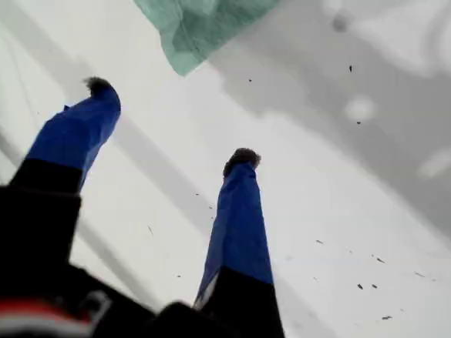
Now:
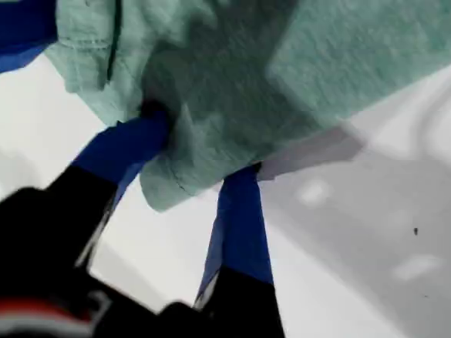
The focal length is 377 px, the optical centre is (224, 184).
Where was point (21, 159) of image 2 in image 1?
[94, 59]
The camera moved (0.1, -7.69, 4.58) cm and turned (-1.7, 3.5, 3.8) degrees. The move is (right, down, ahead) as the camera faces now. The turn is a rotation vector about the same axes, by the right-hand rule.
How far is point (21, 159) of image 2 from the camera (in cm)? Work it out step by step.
Same point in image 1: (94, 59)
Lens distortion: small
Corrected for the turn = (94, 59) rotated by (1.7, -3.5, -3.8) degrees = (57, 53)
Disparity in y = 53 - 159 = -106 px
Pixels from centre = 53 - 184 = -131 px
Depth = (focal length · move down - pixels from centre · move ahead) / disparity = (377 · (-7.69) - (-131) · 4.58) / (-106) = (-2899.13 - (-599.98)) / (-106) = -2299.15 / (-106) = 21.7 cm
